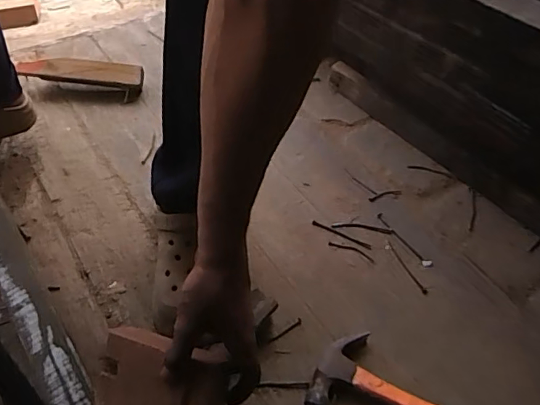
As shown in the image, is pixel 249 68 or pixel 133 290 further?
pixel 133 290

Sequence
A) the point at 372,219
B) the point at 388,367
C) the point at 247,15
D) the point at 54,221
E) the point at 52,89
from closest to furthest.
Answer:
the point at 247,15 → the point at 388,367 → the point at 54,221 → the point at 372,219 → the point at 52,89

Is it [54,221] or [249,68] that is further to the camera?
[54,221]

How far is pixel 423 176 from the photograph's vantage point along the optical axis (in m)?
0.95

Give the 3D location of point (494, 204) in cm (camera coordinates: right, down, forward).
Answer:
(37.8, 0.1, 90.7)

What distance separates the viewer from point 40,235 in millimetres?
747

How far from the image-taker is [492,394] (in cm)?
72.2

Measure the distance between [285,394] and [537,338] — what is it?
0.39 m

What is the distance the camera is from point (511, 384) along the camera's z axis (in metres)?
0.74

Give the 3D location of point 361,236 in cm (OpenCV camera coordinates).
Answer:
(14.5, 5.3, 83.5)

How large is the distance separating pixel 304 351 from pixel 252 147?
0.43m

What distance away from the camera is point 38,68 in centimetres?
91.4

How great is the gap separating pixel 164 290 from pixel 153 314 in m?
0.07

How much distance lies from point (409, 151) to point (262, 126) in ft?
2.32

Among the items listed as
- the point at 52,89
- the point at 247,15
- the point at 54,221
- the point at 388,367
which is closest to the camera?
the point at 247,15

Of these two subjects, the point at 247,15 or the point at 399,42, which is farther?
the point at 399,42

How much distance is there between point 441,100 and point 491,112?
0.290 ft

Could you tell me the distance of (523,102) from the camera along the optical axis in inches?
31.29

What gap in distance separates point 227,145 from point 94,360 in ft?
1.44

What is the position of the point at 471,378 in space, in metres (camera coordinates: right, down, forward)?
(0.269, 0.238, 0.730)

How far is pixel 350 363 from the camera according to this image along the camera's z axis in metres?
0.68

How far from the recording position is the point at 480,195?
0.92 metres

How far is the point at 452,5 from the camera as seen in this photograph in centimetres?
81.1
